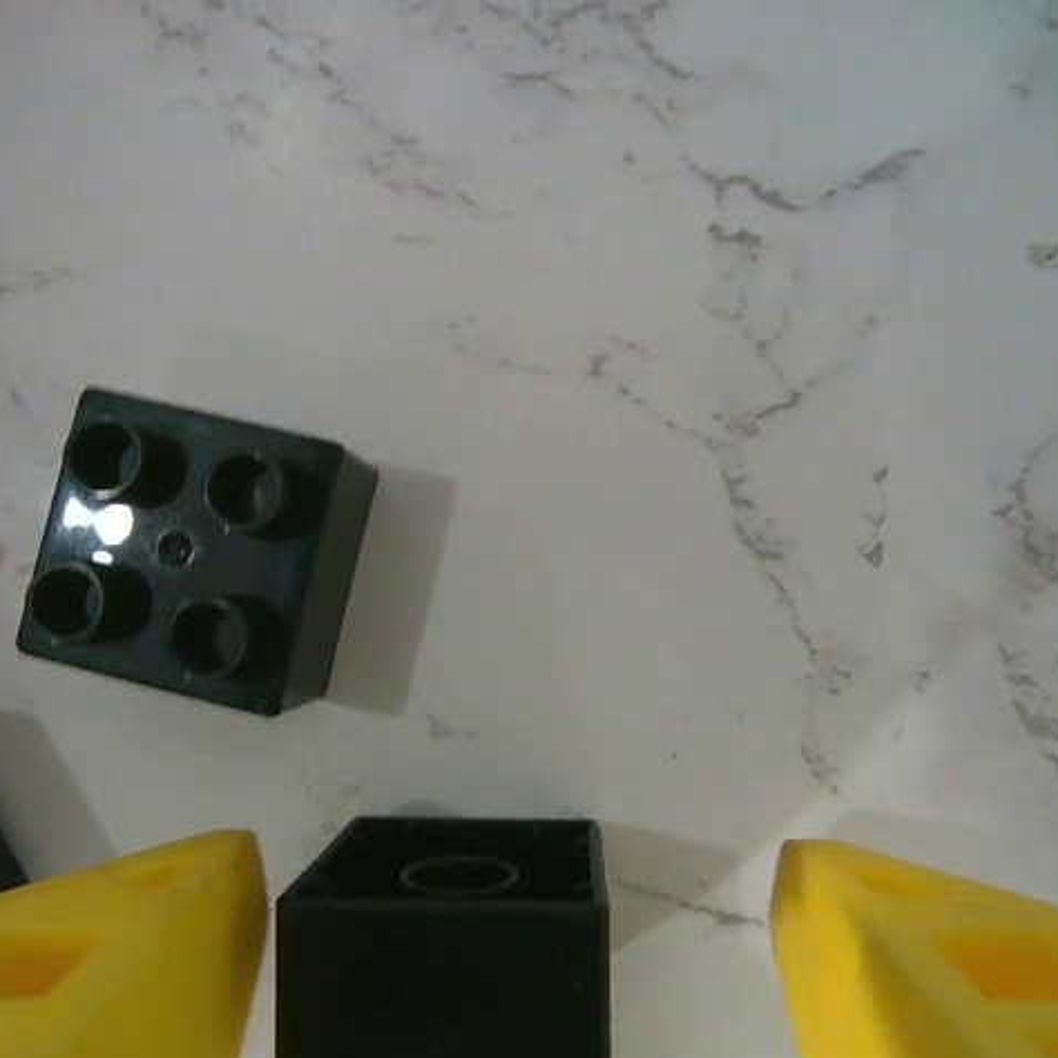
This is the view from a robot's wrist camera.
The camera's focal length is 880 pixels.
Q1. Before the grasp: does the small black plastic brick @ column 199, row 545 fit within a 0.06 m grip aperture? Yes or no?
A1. Yes

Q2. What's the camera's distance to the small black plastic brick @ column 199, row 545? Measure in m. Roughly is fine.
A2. Looks like 0.10 m.

